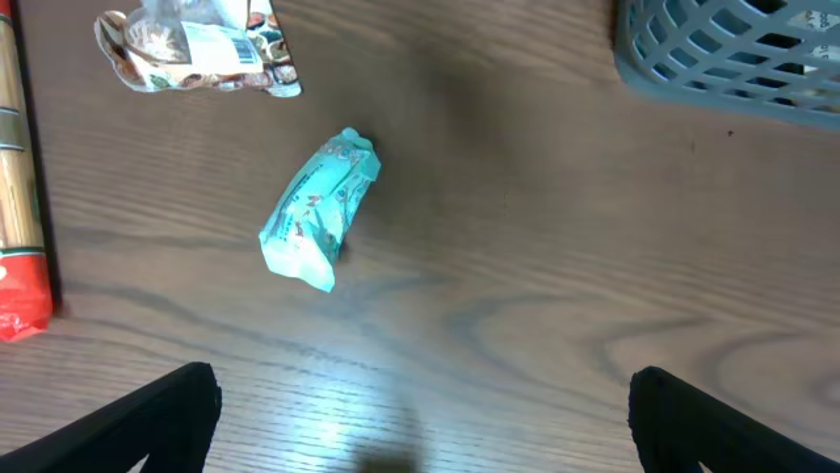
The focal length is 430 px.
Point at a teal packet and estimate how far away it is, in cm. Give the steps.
Pixel: (307, 225)
Edge pixels: (286, 189), (353, 216)
Apparent span = √((353 − 286)² + (216 − 189)²) = 72 px
Real span ≈ 5.1 cm
Depth = focal length × real span ÷ apparent span = 430 × 5.1 ÷ 72 = 30.5 cm
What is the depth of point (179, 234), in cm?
32.4
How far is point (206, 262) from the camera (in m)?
0.32
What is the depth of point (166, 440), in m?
0.08
